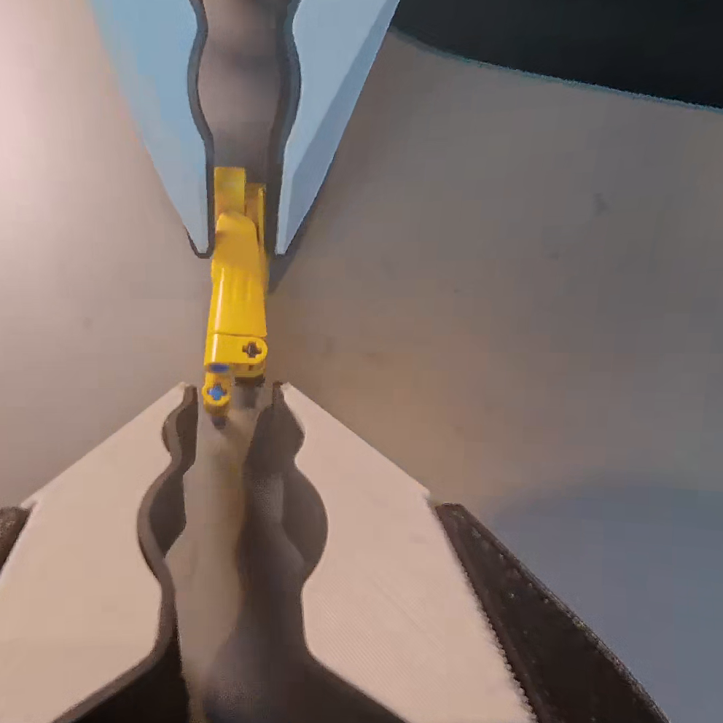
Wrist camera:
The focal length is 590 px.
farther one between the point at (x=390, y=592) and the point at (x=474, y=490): point at (x=474, y=490)
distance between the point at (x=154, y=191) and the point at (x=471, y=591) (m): 0.15
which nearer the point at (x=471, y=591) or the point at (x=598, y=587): point at (x=471, y=591)
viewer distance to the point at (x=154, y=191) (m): 0.18
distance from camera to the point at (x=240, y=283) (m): 0.15
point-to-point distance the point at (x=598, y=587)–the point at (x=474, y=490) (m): 0.04
